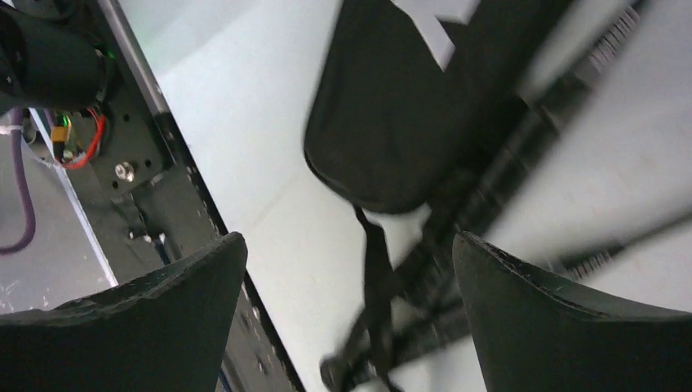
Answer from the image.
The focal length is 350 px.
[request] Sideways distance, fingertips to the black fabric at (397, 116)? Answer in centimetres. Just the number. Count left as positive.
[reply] -3.1
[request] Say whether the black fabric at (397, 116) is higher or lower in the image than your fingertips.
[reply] higher
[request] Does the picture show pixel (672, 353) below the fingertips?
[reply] yes
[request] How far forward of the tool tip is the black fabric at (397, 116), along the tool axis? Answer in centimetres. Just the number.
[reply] 9.5
